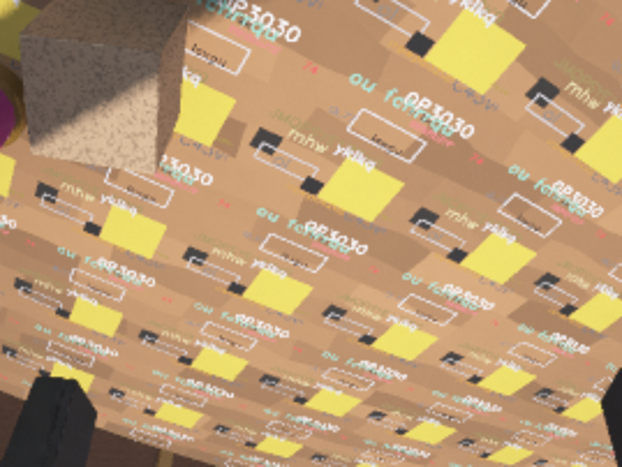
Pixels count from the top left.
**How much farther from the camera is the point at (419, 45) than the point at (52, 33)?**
around 76 mm

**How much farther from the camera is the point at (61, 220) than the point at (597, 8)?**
around 201 mm

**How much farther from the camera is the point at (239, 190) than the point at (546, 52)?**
around 126 mm

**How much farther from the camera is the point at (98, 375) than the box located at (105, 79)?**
around 432 mm

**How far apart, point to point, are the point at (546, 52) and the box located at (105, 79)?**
around 344 mm

